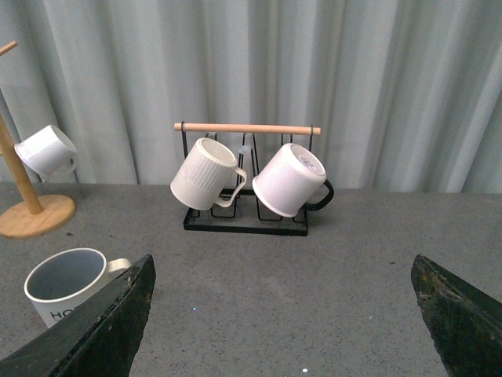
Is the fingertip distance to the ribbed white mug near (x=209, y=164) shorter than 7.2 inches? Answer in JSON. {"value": false}
